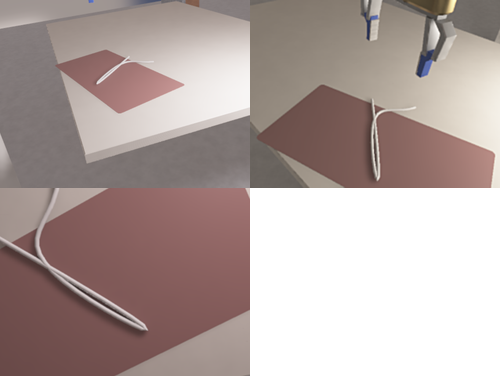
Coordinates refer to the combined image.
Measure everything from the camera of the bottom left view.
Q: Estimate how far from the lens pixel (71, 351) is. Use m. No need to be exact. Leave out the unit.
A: 0.39
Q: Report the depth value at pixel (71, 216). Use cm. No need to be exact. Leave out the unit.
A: 38
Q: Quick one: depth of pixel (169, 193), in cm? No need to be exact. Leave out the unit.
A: 38
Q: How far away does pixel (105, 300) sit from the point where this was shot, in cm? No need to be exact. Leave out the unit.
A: 38
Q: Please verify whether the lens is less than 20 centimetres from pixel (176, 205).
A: no
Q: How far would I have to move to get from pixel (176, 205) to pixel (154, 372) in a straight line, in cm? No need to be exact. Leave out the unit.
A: 25
